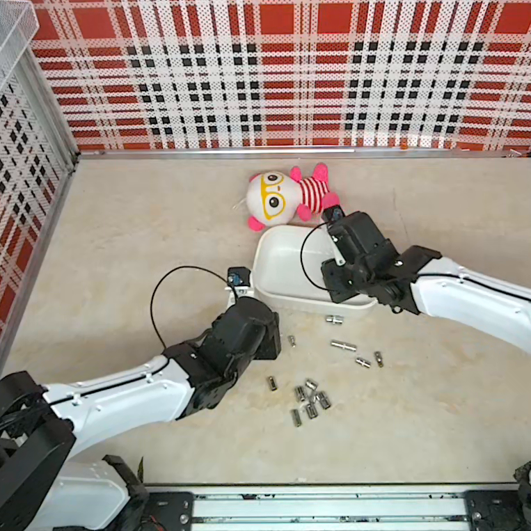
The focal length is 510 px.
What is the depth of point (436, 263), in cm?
63.9
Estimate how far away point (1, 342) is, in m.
0.98
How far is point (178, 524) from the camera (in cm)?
74.2
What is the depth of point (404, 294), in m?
0.64
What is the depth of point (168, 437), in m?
0.83
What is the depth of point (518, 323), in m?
0.51
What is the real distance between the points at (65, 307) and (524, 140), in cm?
110.3
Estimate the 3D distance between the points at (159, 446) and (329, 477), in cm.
27.4
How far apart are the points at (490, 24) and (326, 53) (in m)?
0.34
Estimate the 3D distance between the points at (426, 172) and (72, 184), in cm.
83.3
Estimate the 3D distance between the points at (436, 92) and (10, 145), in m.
0.93
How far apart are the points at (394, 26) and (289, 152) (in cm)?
42.1
